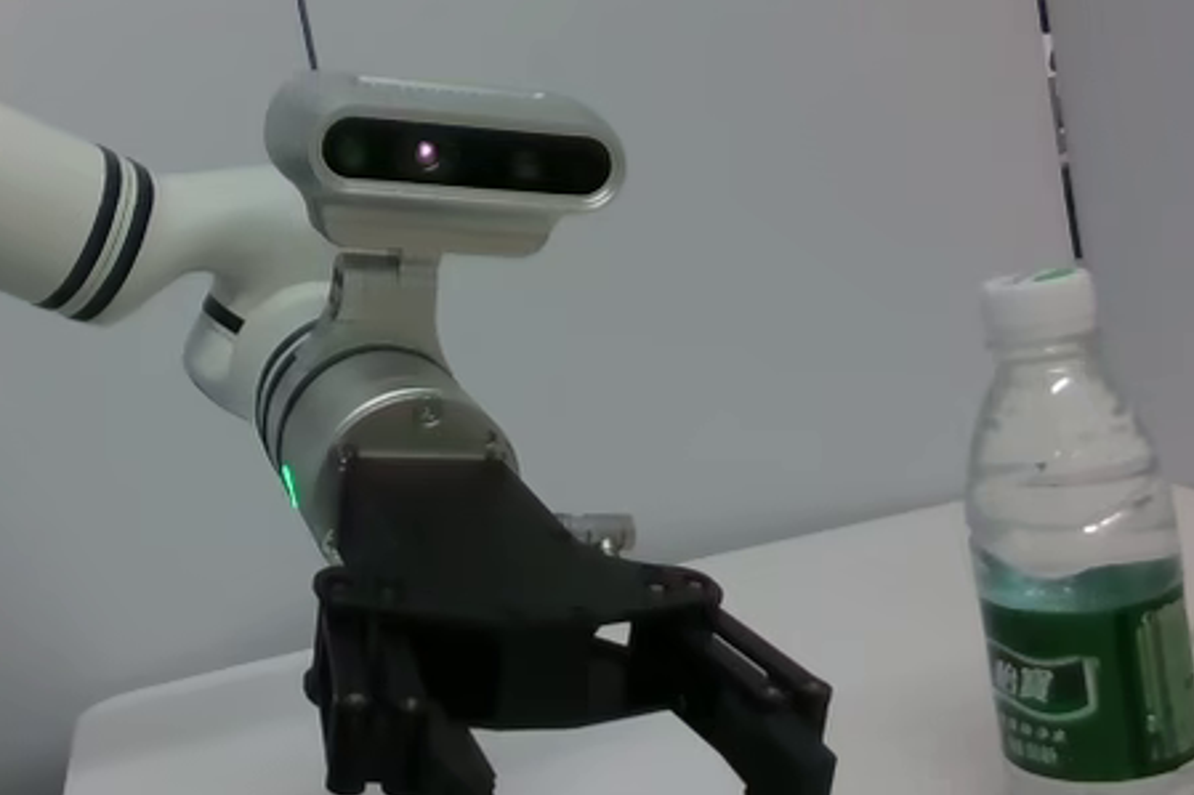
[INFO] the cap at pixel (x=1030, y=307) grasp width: 0.020 m.
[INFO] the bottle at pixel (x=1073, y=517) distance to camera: 0.476 m.
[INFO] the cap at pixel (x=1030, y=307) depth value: 0.479 m.
